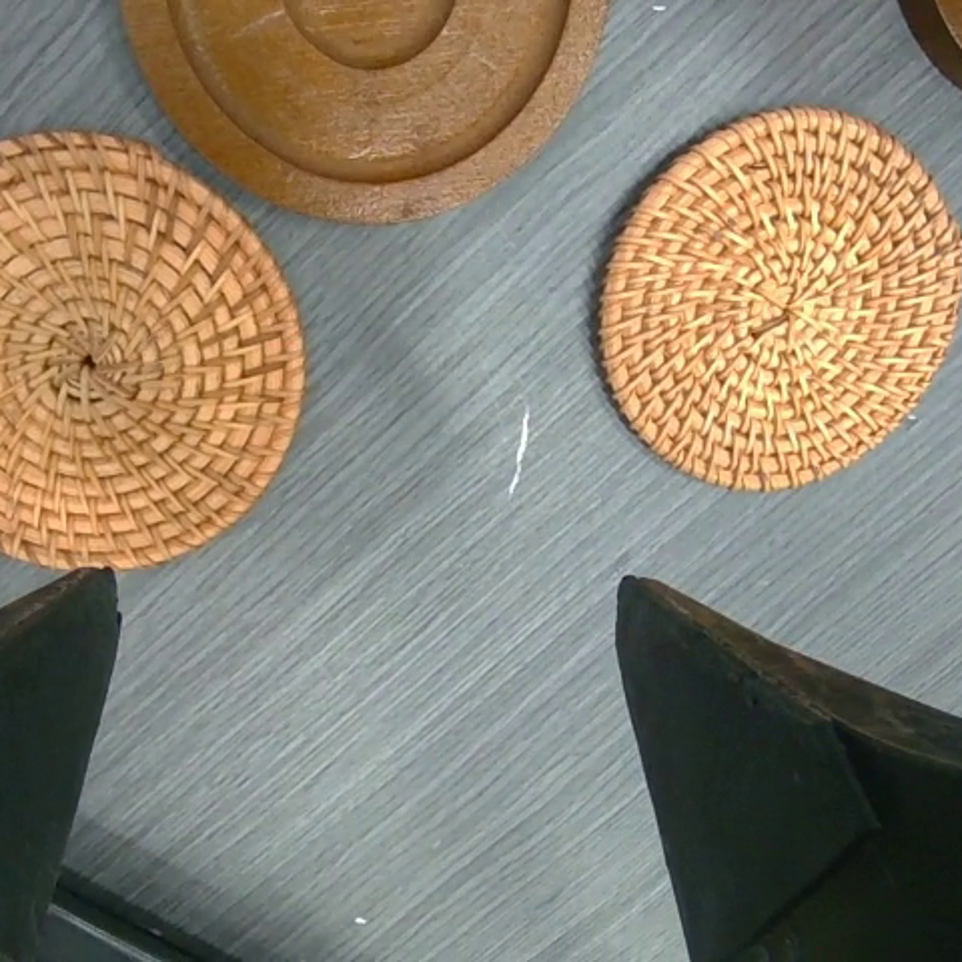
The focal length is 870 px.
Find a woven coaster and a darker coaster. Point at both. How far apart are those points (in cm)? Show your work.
Woven coaster: at (81, 371), depth ≈ 21.2 cm
Darker coaster: at (363, 105), depth ≈ 19.9 cm
Gap in the image plane ≈ 9.2 cm
Depth gap = 21.2 − 19.9 = 1.3 cm
Straight-line distance = √(gap in the image plane² + depth gap²) = √(9.2² + 1.3²) = 9.3 cm
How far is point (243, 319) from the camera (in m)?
0.21
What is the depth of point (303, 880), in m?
0.27
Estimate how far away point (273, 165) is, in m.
0.20
